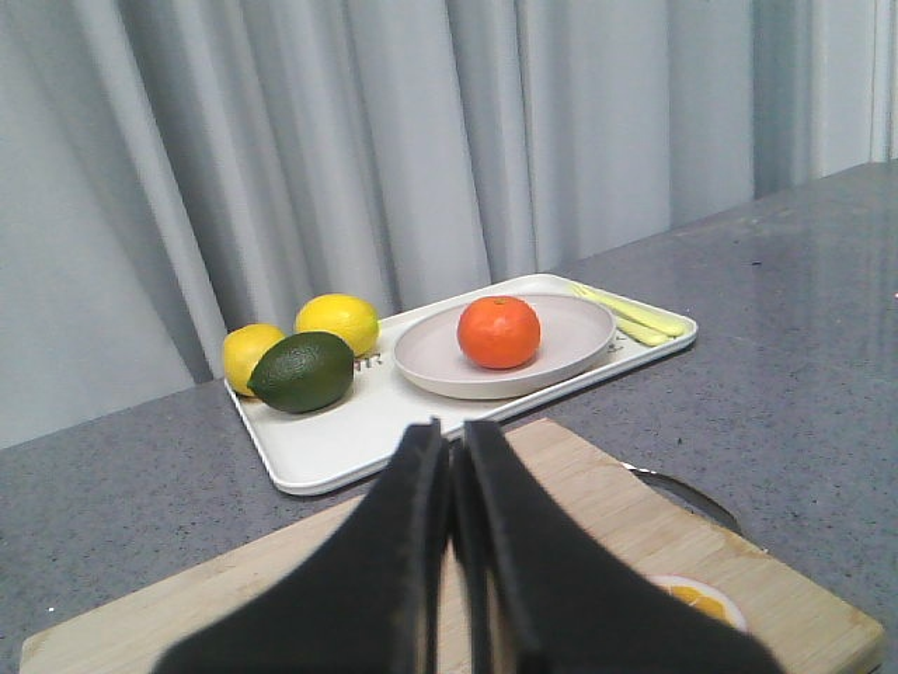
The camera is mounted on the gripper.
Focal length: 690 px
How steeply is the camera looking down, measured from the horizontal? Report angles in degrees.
22

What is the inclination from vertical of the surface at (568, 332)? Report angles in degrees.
82

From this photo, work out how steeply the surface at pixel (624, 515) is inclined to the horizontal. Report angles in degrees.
2

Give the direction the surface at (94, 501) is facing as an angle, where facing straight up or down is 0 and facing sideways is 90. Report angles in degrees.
0

